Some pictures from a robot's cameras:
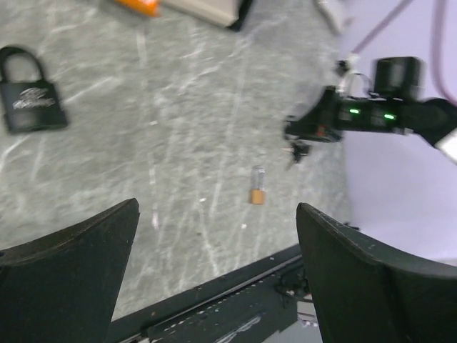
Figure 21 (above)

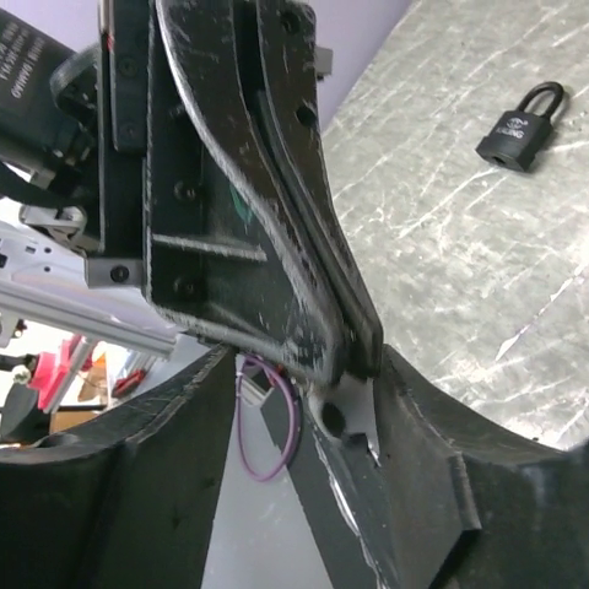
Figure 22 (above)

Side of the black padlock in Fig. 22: right.
